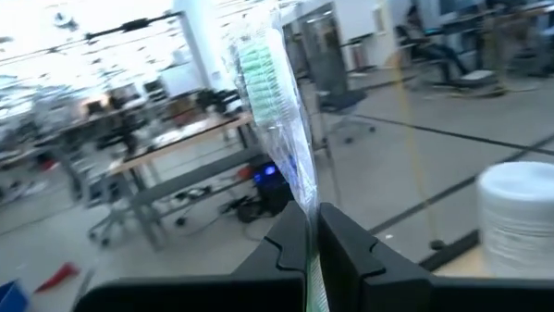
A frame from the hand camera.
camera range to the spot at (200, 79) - 12.5 ft
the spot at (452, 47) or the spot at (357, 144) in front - The spot at (357, 144)
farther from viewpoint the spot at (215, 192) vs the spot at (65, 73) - The spot at (65, 73)
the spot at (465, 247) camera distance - 1.8 ft
